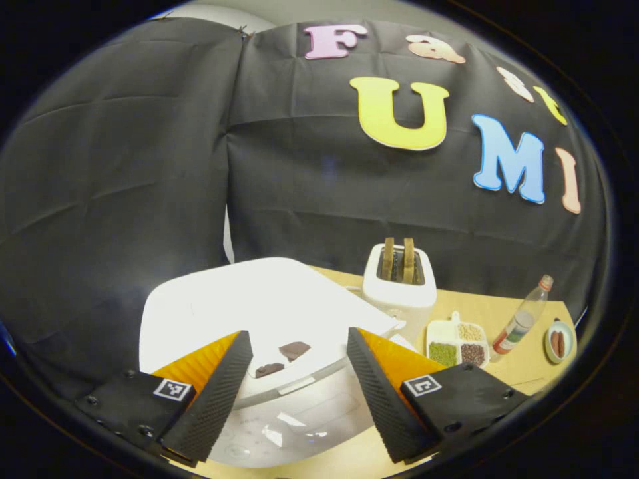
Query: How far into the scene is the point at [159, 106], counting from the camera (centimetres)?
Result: 37.1 centimetres
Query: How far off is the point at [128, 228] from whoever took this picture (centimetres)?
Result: 41.8 centimetres
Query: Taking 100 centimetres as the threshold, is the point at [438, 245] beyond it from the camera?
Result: No
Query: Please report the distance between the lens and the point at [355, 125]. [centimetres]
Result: 53.7 centimetres
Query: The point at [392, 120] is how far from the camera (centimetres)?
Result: 50.4 centimetres
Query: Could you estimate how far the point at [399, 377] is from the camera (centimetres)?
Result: 7.6 centimetres
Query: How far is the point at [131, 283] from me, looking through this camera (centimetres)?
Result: 44.5 centimetres
